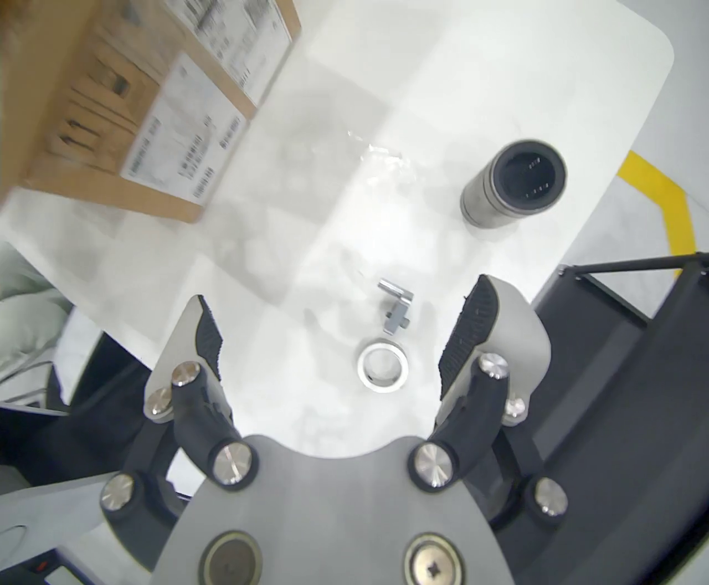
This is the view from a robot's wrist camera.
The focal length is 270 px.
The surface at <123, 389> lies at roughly 57.6 cm from the camera.
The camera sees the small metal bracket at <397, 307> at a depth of 23.8 cm.
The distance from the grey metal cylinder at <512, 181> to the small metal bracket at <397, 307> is 13.2 cm.
